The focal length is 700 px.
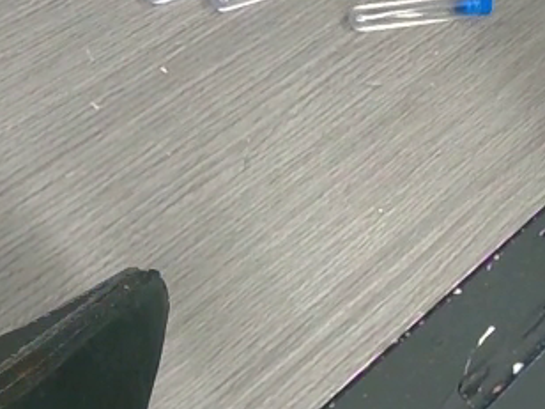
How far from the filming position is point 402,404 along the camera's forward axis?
0.347 meters

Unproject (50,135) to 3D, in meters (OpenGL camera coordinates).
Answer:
(-0.093, 0.030, -0.314)

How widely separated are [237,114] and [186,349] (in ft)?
0.364

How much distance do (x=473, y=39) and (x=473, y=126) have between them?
4.9 cm

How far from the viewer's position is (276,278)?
0.335 meters

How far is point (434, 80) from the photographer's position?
36.7 centimetres

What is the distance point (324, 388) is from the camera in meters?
0.337

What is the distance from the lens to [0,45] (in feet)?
1.021

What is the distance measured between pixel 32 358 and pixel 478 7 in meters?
0.330

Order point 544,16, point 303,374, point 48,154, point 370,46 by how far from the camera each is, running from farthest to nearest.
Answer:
point 544,16, point 370,46, point 303,374, point 48,154

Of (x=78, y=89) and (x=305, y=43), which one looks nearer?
(x=78, y=89)

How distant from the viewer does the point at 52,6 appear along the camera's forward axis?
31.8cm

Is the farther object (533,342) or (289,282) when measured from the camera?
(533,342)

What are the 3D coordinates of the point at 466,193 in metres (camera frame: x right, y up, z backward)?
(0.105, 0.006, -0.367)

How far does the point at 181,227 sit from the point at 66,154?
5.8cm

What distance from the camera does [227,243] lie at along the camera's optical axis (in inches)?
13.00

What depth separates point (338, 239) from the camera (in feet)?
1.131

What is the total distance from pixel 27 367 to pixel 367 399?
0.269 meters

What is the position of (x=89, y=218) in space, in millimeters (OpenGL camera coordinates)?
(-78, -6, -315)

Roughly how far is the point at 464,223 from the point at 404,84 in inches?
3.21

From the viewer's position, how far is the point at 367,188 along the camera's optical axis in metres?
0.351

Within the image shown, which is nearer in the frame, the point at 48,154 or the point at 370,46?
the point at 48,154

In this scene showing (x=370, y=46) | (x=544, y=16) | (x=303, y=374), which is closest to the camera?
(x=303, y=374)
